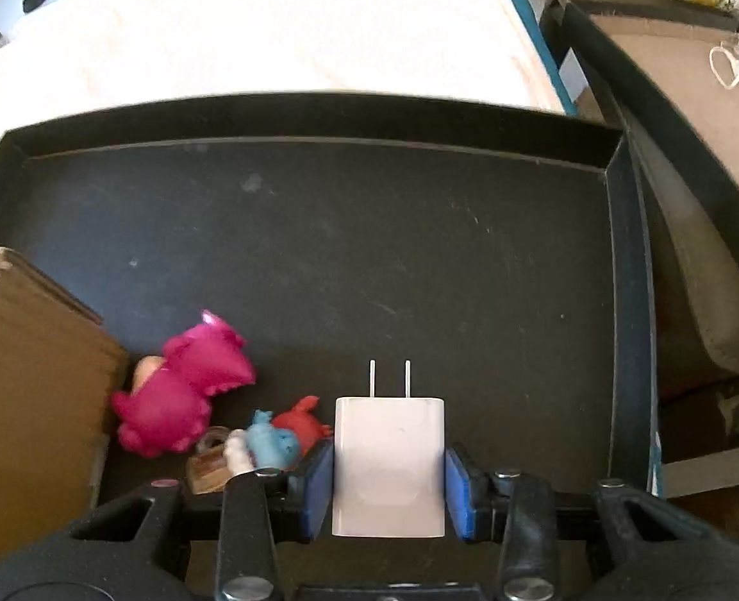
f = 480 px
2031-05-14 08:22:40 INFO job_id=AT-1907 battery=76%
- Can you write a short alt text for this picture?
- A robot gripper with blue pads around a white plug adapter, above a black tray with small colourful toys.
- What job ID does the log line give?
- AT-1907
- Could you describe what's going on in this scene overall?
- A black gripper with blue pads is positioned around a white two-prong plug adapter over a black tray. To the left are a magenta figure, a few small blue, red and brown items, and part of a brown box. A pale surface is visible beyond the tray.
- Estimate the distance that separates the black tray at [313, 235] and the white plug charger at [390, 465]. Tell me briefly.
- Close to 138 mm.
- is the white plug charger at [390, 465] more distant from the lens than the point at [718, 147]
- no
- Say which is more distant from the camera: the point at [526, 424] or the black tray at [313, 235]. Tell me briefly.
- Looks like the black tray at [313, 235].
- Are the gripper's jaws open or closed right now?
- The jaws are partly open, with a white plug adapter between them.
